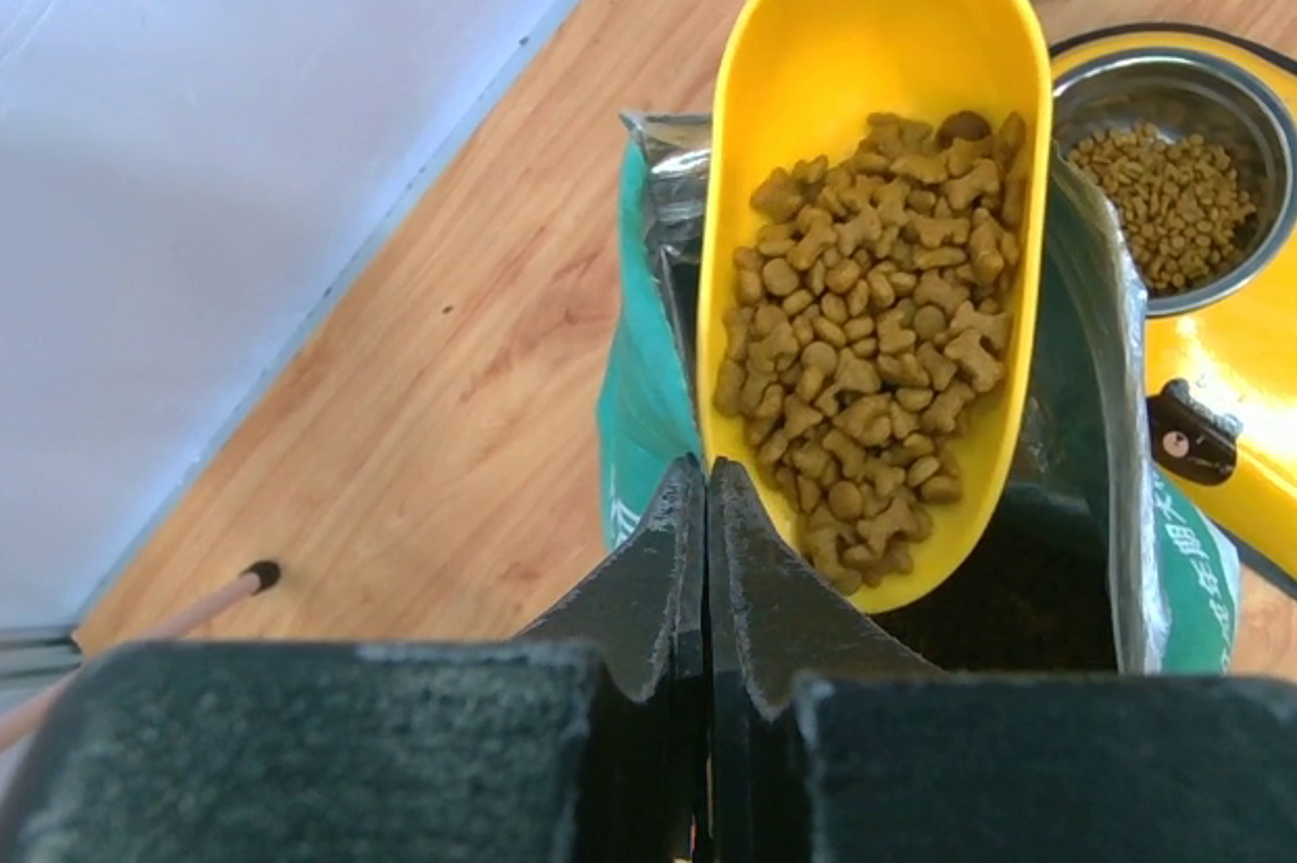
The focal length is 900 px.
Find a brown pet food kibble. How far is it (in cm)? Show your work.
Location: (874, 280)
Opposite edges: (728, 329), (1005, 364)
Span in the image = sqrt((1005 - 728)^2 + (364 - 329)^2) = 279 px
Actual span: about 4.9 cm
Distance from the camera = focal length * actual span / span in the image = 900 * 4.9 / 279 = 15.8 cm
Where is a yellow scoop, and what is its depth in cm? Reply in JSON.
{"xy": [887, 23], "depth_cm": 16.7}
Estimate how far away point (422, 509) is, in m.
0.57
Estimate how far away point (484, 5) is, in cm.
59.3
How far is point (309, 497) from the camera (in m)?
0.61
